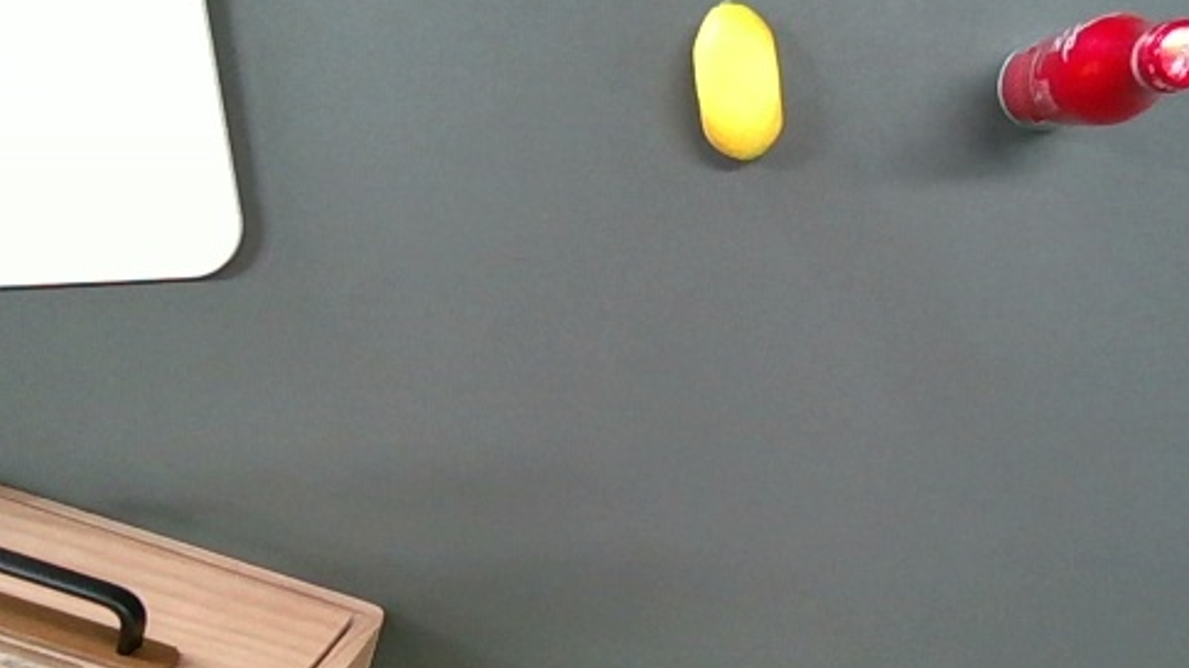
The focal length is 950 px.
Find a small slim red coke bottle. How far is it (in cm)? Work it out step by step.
Pixel: (1104, 69)
Edges: (1091, 20), (1124, 118)
Size in the image = sqrt((1124 - 1091)^2 + (118 - 20)^2) = 103 px
Real size ≈ 4.7 cm
Depth = focal length * real size / size in the image = 950 * 4.7 / 103 = 43.3 cm
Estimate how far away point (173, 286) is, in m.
0.569
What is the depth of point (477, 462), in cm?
59.9
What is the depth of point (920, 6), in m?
0.543
